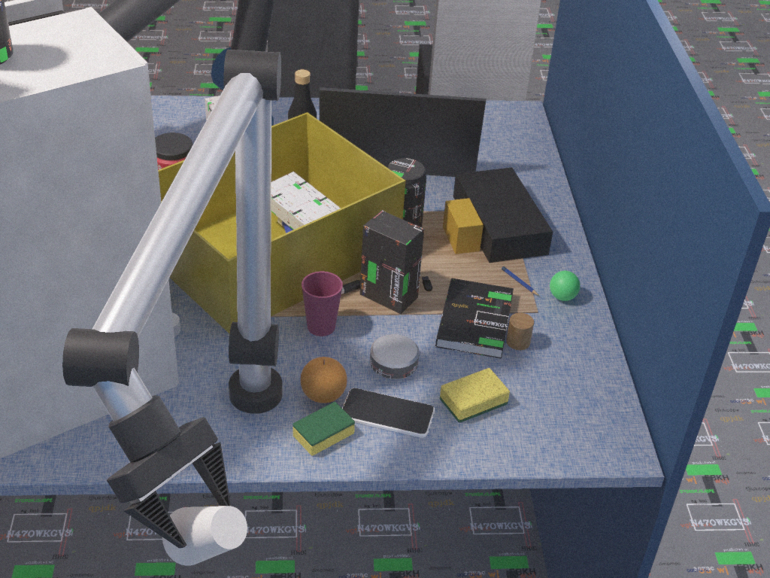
Operator: Tell me the distance from the camera to the can at <394, 357>.
Robot: About 1.89 m
Operator: Looking at this photo, what's the depth of the box at <298, 201>?
Robot: About 2.11 m
Operator: Under 1 m from the camera, the point at <259, 216>? True or false?
Robot: False
Operator: Judge whether the ball at <565, 285> lies more than 1 m away from the camera. True or false?
Robot: True
Operator: Depth of the point at <160, 343> from the viewer?
Robot: About 1.78 m
